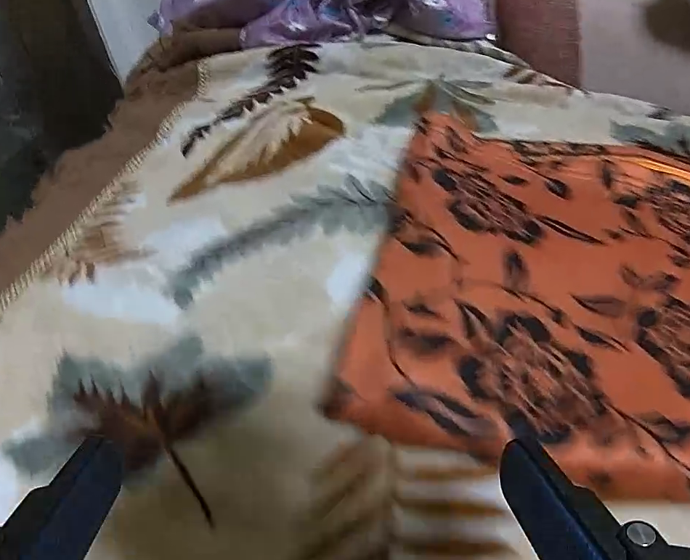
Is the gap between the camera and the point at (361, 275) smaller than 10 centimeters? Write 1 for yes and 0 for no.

0

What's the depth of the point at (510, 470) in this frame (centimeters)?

Looks like 10.0 centimeters.

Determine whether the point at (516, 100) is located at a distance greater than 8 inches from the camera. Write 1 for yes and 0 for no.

1

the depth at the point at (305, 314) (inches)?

About 10.0 inches from the camera.

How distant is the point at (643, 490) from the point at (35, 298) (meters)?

Somewhere around 0.427 meters.

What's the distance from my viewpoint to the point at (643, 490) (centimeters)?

Its depth is about 15.0 centimeters.

